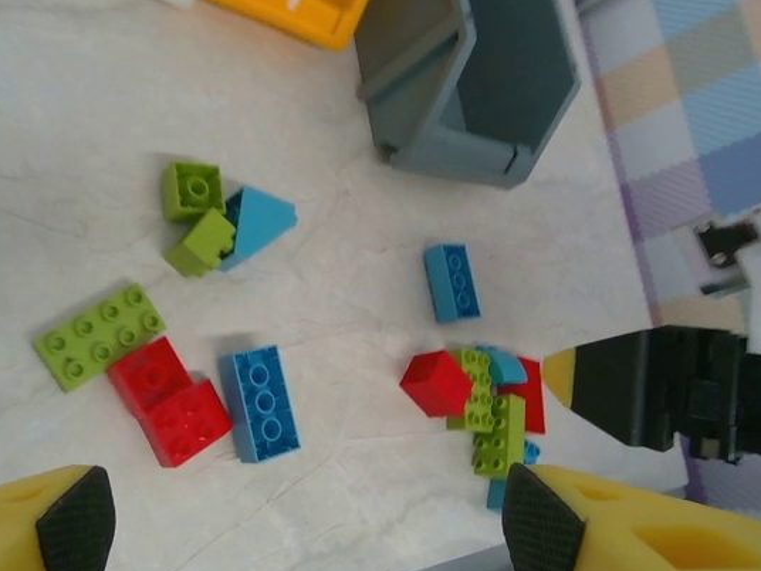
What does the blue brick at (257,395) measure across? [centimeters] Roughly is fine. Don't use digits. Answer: four centimetres
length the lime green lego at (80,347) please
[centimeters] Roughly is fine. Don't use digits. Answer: six centimetres
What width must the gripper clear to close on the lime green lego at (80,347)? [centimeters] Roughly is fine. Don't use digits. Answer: three centimetres
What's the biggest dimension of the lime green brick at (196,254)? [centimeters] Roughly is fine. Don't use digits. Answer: four centimetres
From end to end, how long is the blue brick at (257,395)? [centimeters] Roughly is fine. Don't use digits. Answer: six centimetres
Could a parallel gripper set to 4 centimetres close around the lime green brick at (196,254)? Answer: yes
